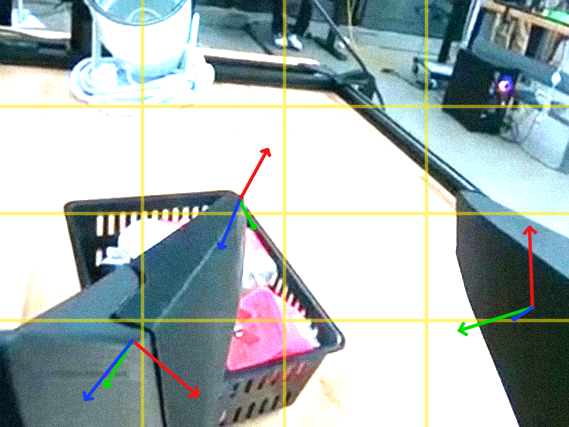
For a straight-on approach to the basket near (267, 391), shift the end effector 3 centimetres left and 15 centimetres down.
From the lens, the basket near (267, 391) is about 26 centimetres away.
